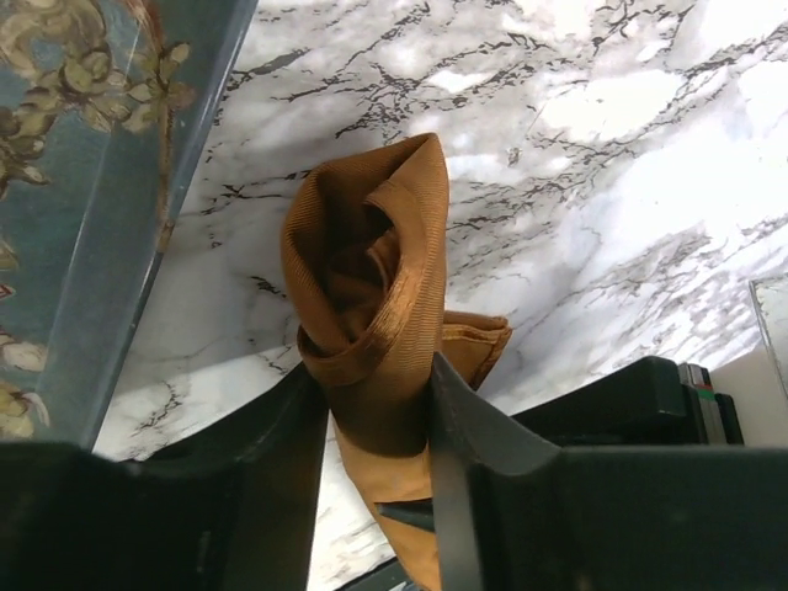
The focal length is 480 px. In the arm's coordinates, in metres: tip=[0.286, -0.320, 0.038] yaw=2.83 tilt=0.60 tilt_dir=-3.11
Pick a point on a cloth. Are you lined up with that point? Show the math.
Cloth: pixel (365, 224)
Spot straight below the gripper: (376, 362)
Gap right in the picture ≈ 0.001 m
Gap up in the picture ≈ 0.046 m
Picture right, in the arm's axes = (cos(yaw), sin(yaw)) = (cos(2.83), sin(2.83)) = (-0.952, 0.307)
Picture up, in the arm's axes = (-sin(yaw), cos(yaw)) = (-0.307, -0.952)
Move = gap right × picture right + gap up × picture up = 0.001 × (-0.952, 0.307) + 0.046 × (-0.307, -0.952) = (-0.015, -0.043) m
Goal = tip + move = (0.286, -0.320) + (-0.015, -0.043) = (0.271, -0.363) m
Distance to move = √((-0.015)² + (-0.043)²) = 0.046 m
Lined up (within 0.02 m)? 0.046 ≥ 0.02, so no
